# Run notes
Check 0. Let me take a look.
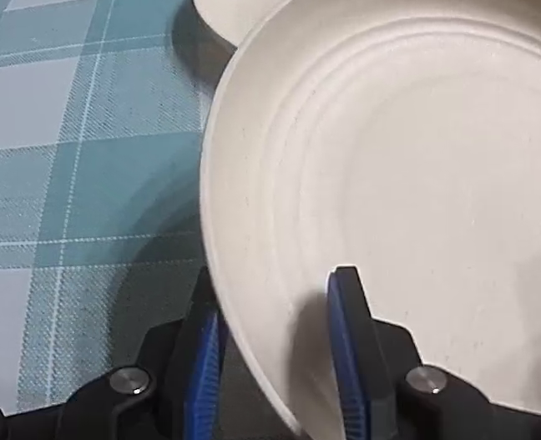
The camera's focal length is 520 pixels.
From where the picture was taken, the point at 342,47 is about 19cm away.
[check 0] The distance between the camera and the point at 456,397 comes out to 8cm.
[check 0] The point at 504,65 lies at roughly 19cm from the camera.
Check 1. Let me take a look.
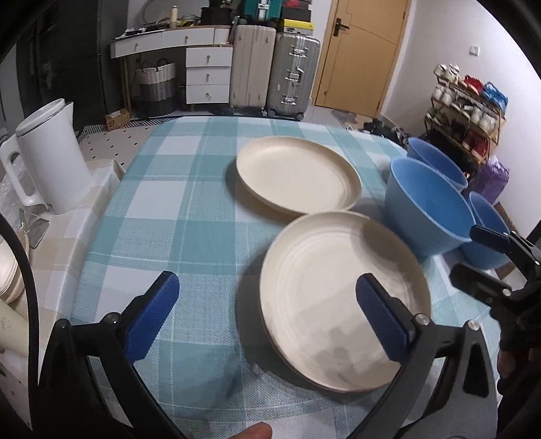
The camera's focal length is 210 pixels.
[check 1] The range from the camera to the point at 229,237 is 26cm.
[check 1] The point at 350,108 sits 269cm from the camera.
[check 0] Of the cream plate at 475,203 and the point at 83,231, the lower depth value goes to the cream plate at 475,203.
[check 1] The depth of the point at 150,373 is 14cm.
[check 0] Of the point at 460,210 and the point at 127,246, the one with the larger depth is the point at 127,246.
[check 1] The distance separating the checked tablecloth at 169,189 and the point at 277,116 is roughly 198cm.
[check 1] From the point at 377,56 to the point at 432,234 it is 321cm.
